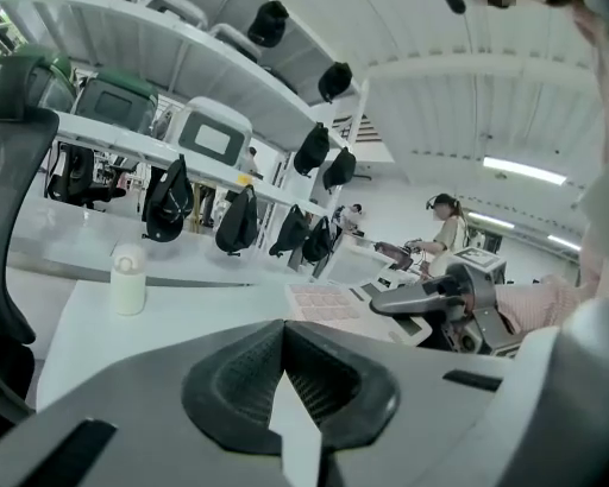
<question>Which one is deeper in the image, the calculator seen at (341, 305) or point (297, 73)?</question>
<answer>point (297, 73)</answer>
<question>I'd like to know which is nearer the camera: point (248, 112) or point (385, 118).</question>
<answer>point (248, 112)</answer>
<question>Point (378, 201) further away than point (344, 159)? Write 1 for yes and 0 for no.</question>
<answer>1</answer>
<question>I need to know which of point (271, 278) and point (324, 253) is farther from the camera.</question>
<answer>point (324, 253)</answer>
